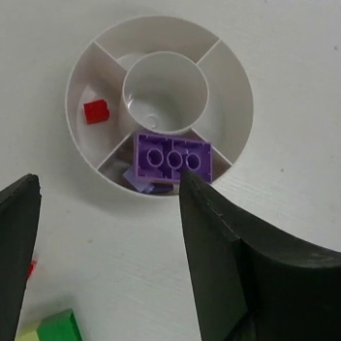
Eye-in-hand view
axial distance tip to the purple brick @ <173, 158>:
82 millimetres
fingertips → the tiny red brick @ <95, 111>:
203 millimetres
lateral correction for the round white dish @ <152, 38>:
right 31 millimetres
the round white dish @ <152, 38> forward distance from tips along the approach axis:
189 millimetres
